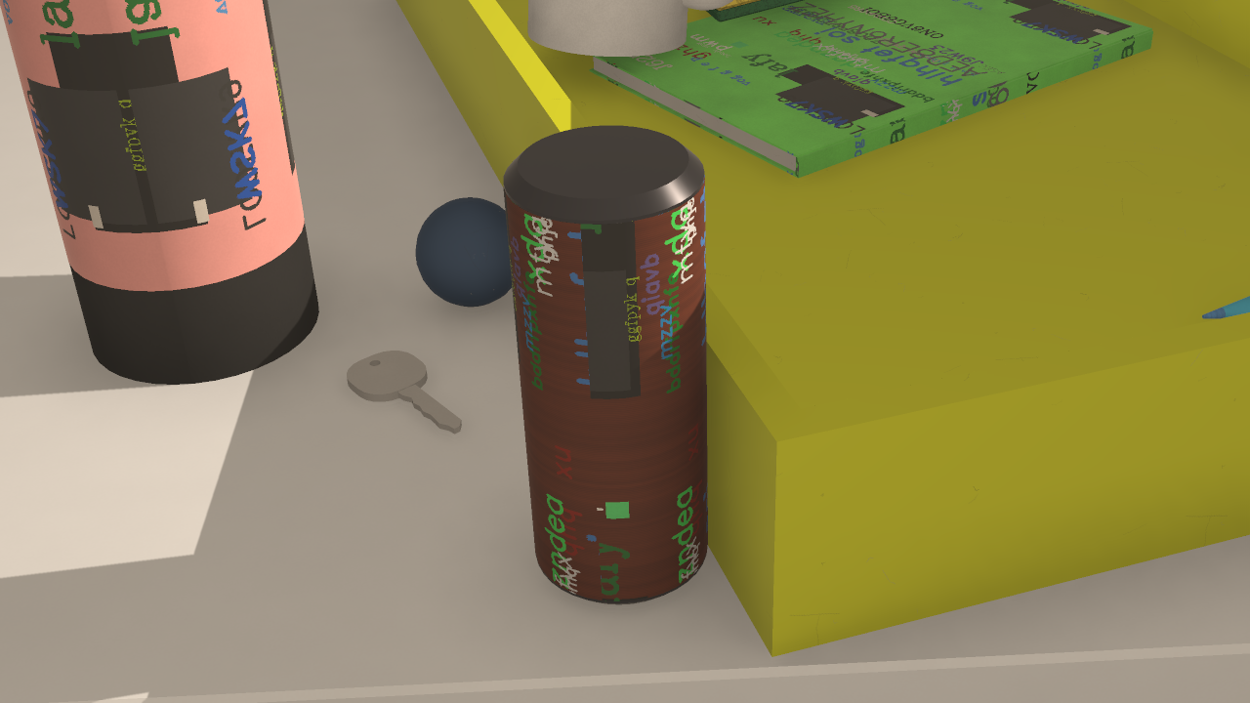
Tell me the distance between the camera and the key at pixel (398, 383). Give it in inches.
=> 21.5 inches
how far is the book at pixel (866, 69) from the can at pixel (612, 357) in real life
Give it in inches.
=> 16.0 inches
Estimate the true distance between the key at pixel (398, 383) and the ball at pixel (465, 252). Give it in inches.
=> 2.3 inches
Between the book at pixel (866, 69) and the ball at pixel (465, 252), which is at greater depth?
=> the book
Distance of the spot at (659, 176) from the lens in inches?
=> 15.1 inches
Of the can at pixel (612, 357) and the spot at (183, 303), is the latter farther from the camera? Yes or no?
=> yes
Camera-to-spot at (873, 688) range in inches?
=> 16.7 inches
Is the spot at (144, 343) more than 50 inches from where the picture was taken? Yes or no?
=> no
